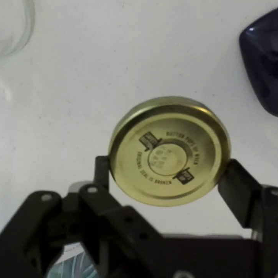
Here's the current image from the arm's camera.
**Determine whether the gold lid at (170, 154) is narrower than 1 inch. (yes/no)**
no

